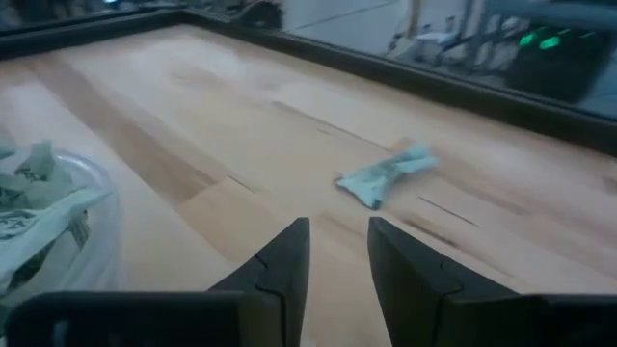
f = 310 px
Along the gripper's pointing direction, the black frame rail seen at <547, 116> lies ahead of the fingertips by 5 in.
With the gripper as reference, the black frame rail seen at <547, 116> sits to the right.
